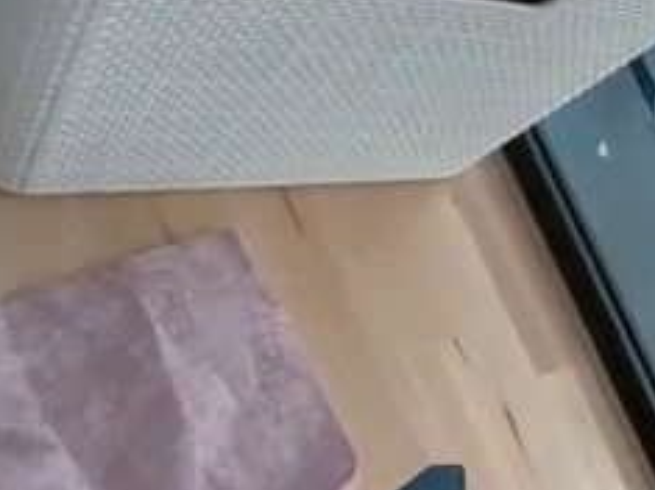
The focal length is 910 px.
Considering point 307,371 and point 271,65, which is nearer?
point 271,65

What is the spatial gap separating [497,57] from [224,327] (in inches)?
6.74

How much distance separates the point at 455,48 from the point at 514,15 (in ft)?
0.088

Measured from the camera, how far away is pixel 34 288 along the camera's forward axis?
0.399m

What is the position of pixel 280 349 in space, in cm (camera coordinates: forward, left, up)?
(43.6, 2.0, -5.0)

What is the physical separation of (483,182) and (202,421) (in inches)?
9.67

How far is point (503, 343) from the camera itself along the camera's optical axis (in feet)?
1.663

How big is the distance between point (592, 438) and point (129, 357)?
26.5 cm

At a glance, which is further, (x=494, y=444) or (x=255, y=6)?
(x=494, y=444)

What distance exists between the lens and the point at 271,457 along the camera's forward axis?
0.411 metres

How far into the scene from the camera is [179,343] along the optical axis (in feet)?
1.357

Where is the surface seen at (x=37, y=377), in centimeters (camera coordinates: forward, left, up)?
(38.1, 11.0, -5.3)

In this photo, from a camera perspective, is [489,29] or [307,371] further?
[307,371]

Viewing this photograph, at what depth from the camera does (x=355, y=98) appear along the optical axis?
383mm

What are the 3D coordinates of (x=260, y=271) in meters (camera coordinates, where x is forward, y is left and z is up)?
(0.452, 0.030, -0.014)

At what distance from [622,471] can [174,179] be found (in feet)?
0.981

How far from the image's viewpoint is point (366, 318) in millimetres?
468

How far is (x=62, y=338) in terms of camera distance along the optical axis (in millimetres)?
393

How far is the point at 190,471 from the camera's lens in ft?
1.238

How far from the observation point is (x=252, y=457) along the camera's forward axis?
0.407 m

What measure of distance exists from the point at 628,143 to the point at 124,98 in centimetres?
210.3
